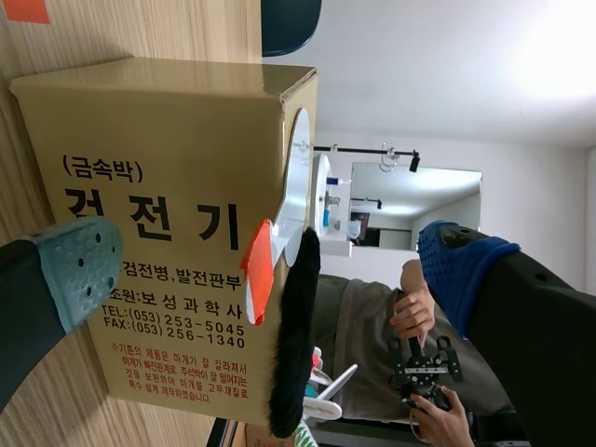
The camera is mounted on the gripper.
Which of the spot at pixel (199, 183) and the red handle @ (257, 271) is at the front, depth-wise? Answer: the red handle @ (257, 271)
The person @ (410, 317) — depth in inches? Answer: approx. 29.0 in
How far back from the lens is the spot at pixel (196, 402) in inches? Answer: approx. 7.7 in
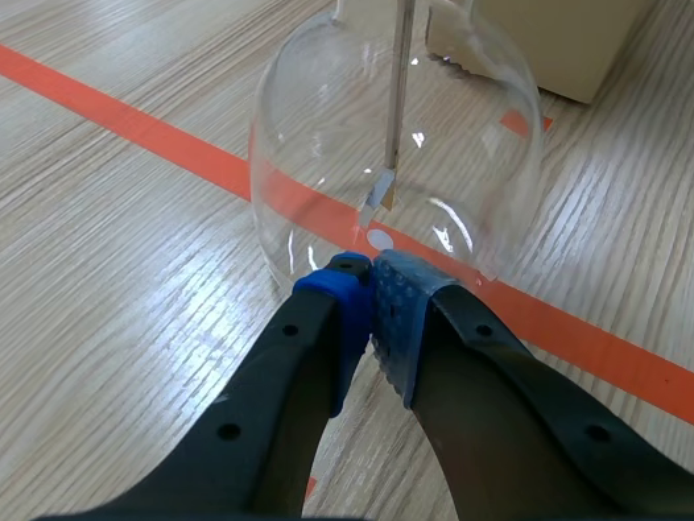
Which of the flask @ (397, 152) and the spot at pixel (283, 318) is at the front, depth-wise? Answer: the spot at pixel (283, 318)
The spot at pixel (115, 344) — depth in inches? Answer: approx. 7.2 in
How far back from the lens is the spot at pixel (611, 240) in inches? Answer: approx. 8.6 in
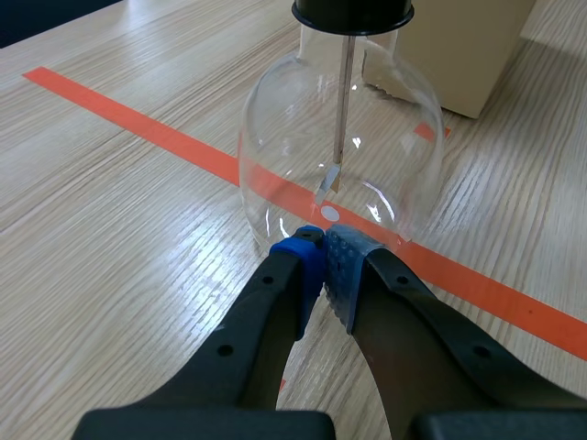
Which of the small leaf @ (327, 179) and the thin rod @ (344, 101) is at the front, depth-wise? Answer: the thin rod
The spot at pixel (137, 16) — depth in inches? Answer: approx. 15.3 in
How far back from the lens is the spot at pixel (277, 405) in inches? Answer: approx. 5.8 in
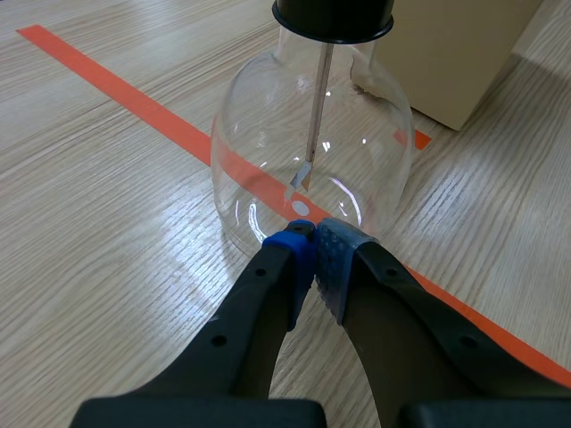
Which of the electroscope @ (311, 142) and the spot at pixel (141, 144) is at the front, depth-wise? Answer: the electroscope @ (311, 142)
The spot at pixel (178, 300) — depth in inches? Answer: approx. 6.8 in
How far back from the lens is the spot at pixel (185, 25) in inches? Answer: approx. 13.1 in
